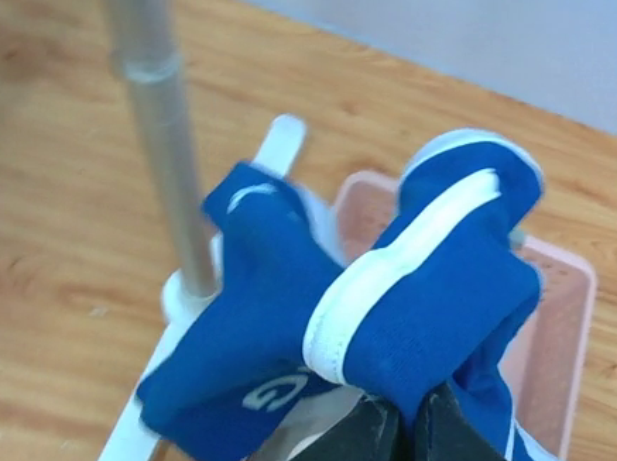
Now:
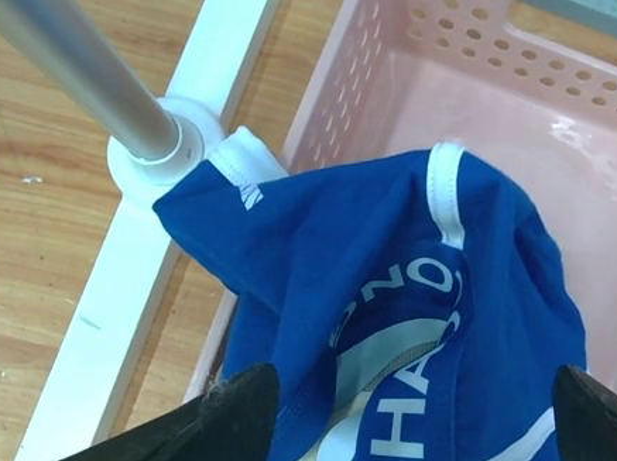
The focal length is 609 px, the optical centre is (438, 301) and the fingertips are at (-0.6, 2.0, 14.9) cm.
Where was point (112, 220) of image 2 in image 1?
[158, 340]
